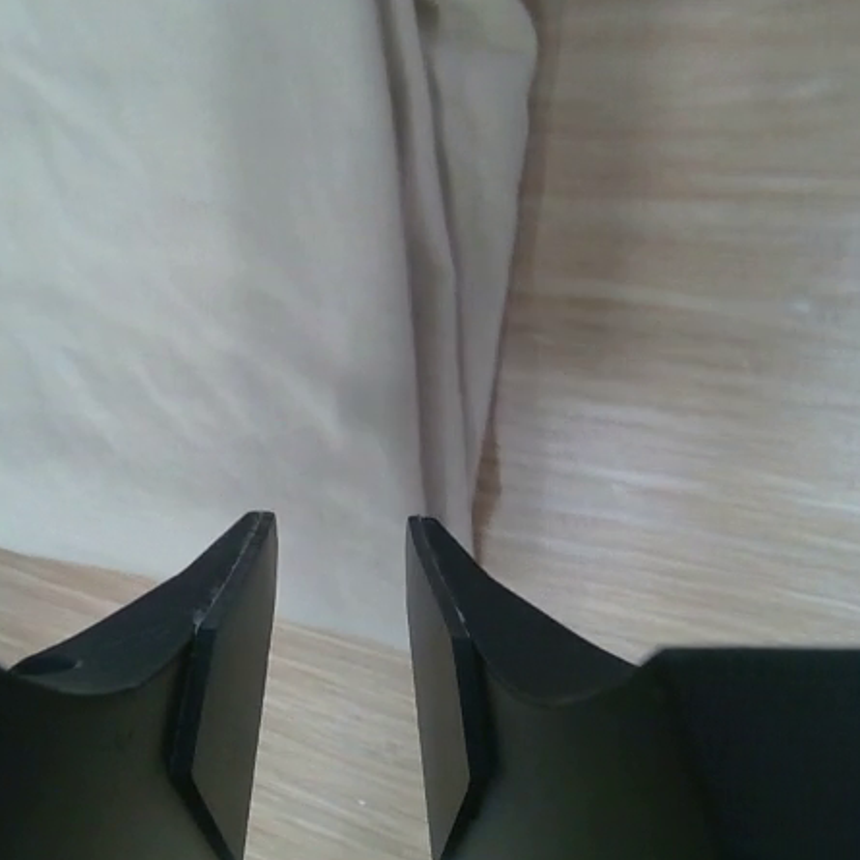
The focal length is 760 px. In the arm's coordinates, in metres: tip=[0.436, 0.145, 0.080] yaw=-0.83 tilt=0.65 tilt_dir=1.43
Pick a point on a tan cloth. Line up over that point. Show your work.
Tan cloth: at (126, 258)
Spot straight below the gripper: (402, 463)
Error right in the picture ≈ -0.075 m
Error up in the picture ≈ 0.043 m
Picture right, in the arm's axes = (cos(yaw), sin(yaw)) = (cos(-0.83), sin(-0.83)) = (0.675, -0.738)
Picture up, in the arm's axes = (-sin(yaw), cos(yaw)) = (0.738, 0.675)
Move = error right * picture right + error up * picture up = -0.075 * (0.675, -0.738) + 0.043 * (0.738, 0.675) = (-0.019, 0.084) m
Target = tip + move = (0.436, 0.145) + (-0.019, 0.084) = (0.417, 0.229) m
Length of the move = sqrt((-0.019)^2 + 0.084^2) = 0.086 m
Lined up already (within 0.02 m)? 0.086 >= 0.02, so no
